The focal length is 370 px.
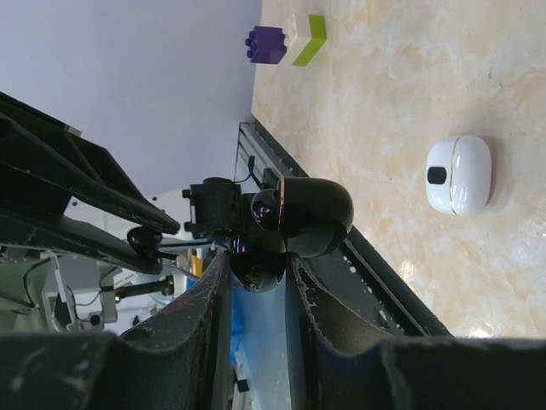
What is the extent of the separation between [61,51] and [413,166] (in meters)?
0.641

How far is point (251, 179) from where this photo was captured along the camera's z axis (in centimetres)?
74.3

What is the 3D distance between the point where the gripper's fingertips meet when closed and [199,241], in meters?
0.425

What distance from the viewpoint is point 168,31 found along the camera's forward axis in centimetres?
68.3

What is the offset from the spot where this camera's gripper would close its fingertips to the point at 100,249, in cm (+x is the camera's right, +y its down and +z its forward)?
(-7.2, -0.2, 1.3)

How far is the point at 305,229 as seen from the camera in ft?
0.451

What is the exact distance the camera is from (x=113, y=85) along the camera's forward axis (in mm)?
700

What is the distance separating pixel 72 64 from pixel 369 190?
59.4cm

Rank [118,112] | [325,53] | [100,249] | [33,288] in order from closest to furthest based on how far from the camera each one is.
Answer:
[100,249] → [325,53] → [118,112] → [33,288]

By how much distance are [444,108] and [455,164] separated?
0.060 meters

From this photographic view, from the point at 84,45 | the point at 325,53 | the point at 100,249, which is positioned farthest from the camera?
the point at 84,45

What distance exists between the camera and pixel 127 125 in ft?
2.441

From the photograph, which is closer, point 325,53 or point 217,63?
point 325,53

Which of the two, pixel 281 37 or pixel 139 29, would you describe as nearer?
pixel 281 37

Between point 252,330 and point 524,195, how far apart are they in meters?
0.645

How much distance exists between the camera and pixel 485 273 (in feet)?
0.812

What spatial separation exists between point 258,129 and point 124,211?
22.55 inches

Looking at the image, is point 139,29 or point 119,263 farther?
point 139,29

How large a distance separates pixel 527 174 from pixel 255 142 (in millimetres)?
534

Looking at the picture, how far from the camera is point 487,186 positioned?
0.233 meters

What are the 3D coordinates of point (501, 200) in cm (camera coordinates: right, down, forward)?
(14.5, -0.3, 23.4)

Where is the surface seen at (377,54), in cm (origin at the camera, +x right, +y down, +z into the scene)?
(9.9, -14.2, 34.9)

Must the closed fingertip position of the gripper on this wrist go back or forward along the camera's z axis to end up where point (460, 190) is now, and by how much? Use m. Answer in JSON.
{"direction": "forward", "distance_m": 0.087}

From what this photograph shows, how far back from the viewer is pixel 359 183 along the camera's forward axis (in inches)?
15.21

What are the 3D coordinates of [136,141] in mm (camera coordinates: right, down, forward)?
(-283, -132, 765)

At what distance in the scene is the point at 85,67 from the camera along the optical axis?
2.198ft

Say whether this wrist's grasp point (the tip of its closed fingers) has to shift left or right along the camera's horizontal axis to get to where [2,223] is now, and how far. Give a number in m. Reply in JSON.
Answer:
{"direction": "left", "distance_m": 0.106}
